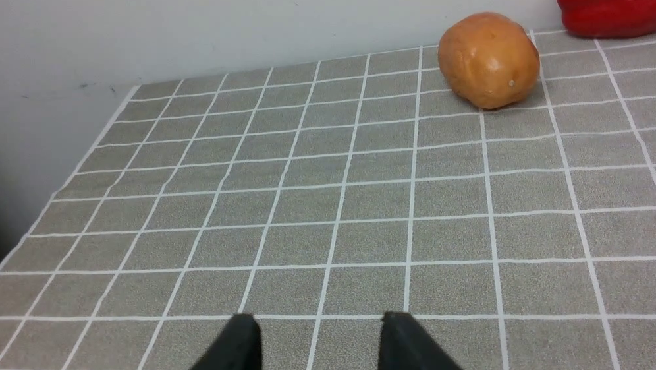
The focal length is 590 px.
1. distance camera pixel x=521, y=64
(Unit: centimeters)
40.9 cm.
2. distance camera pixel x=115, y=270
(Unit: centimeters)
38.0 cm.
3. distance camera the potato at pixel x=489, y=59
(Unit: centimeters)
41.0 cm.
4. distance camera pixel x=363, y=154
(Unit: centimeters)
43.0 cm.
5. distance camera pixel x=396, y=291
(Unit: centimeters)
32.2 cm.
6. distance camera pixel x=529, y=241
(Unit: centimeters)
33.3 cm.
